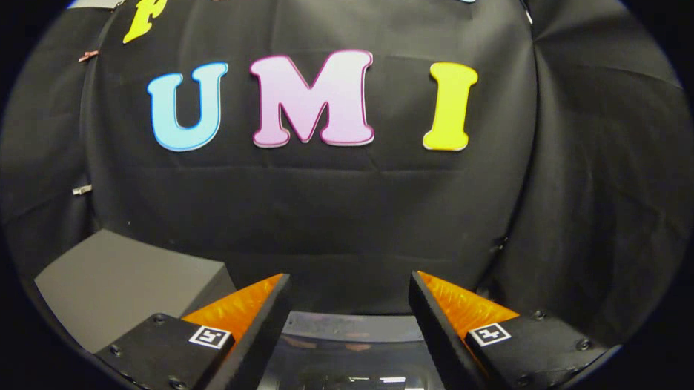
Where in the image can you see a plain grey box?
(123,281)

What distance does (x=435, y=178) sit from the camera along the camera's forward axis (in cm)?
70.4

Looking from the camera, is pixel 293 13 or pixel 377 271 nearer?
pixel 293 13

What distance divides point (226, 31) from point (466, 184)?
3.191 ft

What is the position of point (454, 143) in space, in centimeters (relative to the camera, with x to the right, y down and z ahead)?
(33.0, -17.7, 66.6)

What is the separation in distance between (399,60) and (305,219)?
62.1 cm

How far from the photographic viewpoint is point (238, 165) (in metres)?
0.67

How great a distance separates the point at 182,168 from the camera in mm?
653

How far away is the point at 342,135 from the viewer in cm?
65.0

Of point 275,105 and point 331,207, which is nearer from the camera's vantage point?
point 275,105

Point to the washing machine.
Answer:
(353, 381)

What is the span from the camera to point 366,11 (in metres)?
0.50

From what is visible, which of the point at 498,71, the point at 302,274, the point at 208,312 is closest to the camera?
the point at 208,312

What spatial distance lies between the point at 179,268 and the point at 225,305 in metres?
0.26

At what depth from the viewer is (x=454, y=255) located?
81.4 centimetres

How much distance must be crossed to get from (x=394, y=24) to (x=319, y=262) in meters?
0.92

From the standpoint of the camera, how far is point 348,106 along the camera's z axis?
0.62m

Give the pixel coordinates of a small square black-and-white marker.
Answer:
(210, 336)

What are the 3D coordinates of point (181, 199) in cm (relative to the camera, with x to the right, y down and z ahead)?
(-58.5, 3.2, 69.4)

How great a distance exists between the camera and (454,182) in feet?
2.33
